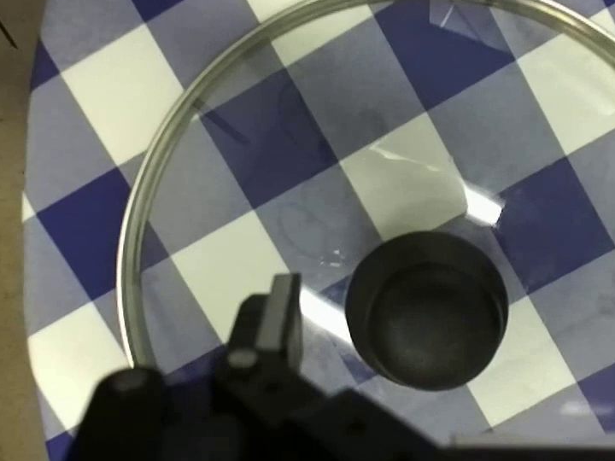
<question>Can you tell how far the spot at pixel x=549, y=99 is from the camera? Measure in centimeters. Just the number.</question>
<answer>24.5</answer>
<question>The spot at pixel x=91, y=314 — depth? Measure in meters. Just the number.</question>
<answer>0.280</answer>
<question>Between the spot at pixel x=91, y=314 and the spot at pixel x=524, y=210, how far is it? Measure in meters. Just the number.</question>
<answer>0.190</answer>
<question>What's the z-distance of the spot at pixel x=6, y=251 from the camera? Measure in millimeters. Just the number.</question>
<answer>1074</answer>
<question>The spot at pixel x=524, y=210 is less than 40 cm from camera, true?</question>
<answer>yep</answer>
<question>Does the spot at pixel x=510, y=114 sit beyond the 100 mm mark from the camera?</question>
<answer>yep</answer>
